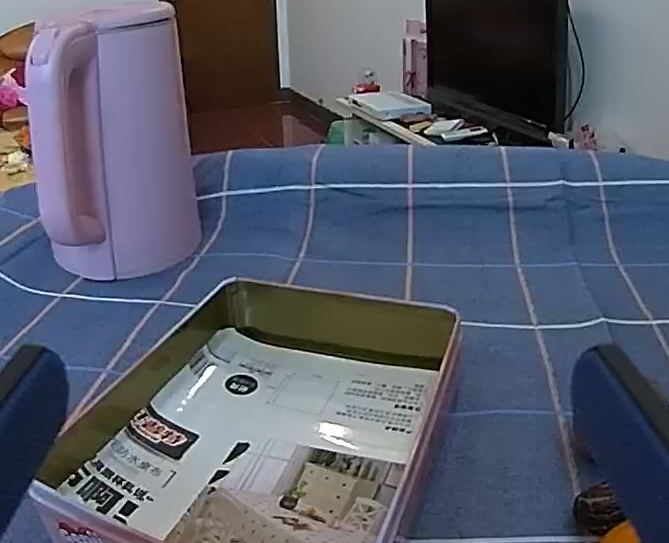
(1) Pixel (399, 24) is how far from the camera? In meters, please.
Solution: approx. 2.726 meters
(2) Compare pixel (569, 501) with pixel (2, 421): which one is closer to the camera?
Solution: pixel (2, 421)
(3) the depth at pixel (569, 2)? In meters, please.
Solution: approx. 1.666 meters
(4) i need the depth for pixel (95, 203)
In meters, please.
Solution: approx. 0.448 meters
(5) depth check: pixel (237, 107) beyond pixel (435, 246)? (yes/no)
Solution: yes
